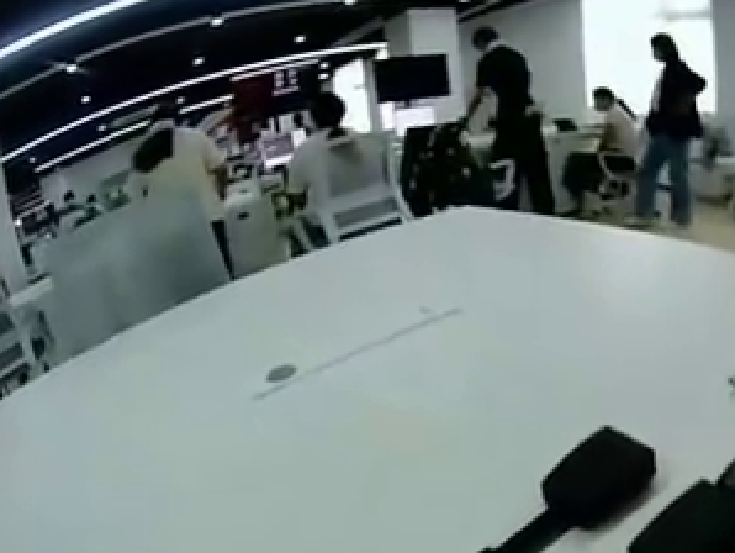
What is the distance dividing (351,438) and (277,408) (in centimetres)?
12.4

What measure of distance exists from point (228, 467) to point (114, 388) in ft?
1.267

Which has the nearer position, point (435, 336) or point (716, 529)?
point (716, 529)

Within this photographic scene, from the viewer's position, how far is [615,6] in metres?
4.356

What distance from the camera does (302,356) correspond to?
26.11 inches

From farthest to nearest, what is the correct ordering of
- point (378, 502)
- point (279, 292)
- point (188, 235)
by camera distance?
point (188, 235) → point (279, 292) → point (378, 502)

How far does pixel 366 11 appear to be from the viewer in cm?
586.8

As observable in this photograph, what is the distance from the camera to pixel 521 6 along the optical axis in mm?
5396

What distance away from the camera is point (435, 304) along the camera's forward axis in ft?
2.367

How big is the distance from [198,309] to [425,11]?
18.825 feet

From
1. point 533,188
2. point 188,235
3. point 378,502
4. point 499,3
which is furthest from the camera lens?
point 499,3

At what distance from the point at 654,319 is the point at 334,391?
0.374 m

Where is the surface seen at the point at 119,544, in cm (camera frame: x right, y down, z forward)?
(-24.5, 21.7, 39.7)

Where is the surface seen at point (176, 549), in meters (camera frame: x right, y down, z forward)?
(-0.174, 0.207, 0.373)

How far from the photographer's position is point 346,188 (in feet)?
9.426

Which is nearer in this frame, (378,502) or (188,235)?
(378,502)

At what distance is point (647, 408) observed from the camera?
0.388 m

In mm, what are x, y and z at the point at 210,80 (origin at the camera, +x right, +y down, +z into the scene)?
(-2104, -2494, 6141)

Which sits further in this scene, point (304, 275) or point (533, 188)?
point (533, 188)

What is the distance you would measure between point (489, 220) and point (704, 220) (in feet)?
9.299

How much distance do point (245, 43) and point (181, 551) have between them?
6.615m

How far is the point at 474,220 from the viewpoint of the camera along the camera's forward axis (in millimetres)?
1173

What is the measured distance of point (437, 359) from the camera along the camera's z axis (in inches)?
22.27
